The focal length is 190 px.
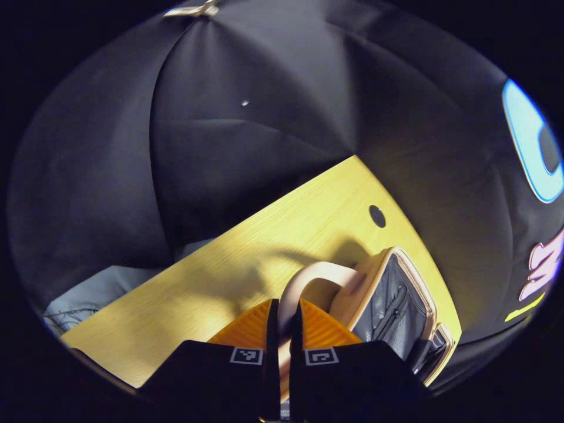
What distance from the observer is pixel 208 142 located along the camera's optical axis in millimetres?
329

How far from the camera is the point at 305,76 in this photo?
9.60 inches

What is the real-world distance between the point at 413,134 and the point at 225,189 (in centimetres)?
44.6

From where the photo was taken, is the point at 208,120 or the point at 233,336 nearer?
the point at 233,336

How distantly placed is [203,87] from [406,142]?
0.39 meters

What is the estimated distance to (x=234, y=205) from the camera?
51.3 cm

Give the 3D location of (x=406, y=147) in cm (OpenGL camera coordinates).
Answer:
(25.4, 15.0, -30.3)

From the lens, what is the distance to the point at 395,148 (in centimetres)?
32.8

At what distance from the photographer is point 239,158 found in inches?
15.34

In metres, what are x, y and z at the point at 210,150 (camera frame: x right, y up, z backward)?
(-0.146, 0.142, -0.344)

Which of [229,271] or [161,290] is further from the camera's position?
[229,271]

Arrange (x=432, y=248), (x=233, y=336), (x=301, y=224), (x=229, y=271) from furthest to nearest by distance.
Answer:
(x=432, y=248), (x=301, y=224), (x=229, y=271), (x=233, y=336)

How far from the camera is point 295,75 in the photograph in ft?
0.79

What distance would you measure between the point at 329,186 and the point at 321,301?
0.22m

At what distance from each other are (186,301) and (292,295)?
107 millimetres

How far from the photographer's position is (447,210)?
304mm

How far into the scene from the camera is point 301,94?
0.916ft

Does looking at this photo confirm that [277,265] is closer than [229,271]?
No

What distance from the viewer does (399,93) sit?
0.736 feet

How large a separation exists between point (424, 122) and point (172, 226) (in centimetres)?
67.8

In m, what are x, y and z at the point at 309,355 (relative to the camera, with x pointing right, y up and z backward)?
(0.011, -0.068, -0.056)

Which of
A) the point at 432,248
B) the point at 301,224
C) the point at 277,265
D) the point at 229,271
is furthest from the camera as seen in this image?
the point at 432,248

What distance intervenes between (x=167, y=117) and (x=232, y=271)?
30.4 cm
